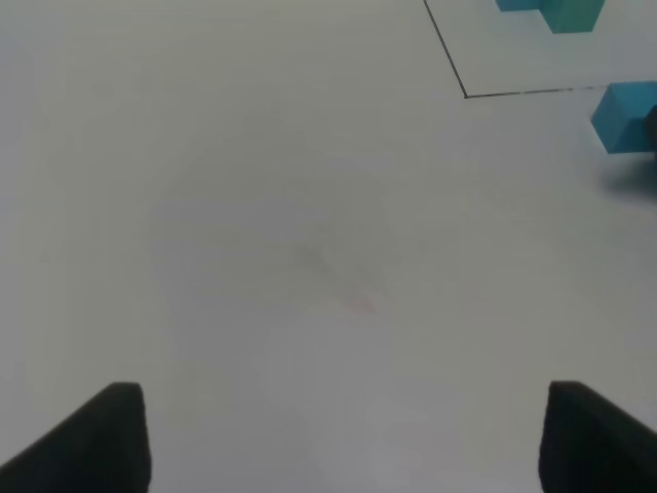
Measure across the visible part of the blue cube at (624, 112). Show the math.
Physical size ≈ 5.5 cm
Endpoints: (624, 82), (624, 152)
Size in the image = 152 − 82 = 70 px
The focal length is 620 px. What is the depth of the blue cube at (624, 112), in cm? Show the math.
Depth = focal length × physical size / size in the image = 620 × 5.5 / 70 = 48.7 cm
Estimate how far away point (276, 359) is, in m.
0.37
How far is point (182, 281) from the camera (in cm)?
39.8
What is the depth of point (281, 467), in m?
0.34
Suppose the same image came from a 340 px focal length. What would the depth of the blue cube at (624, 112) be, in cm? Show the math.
Depth = focal length × physical size / size in the image = 340 × 5.5 / 70 = 26.7 cm
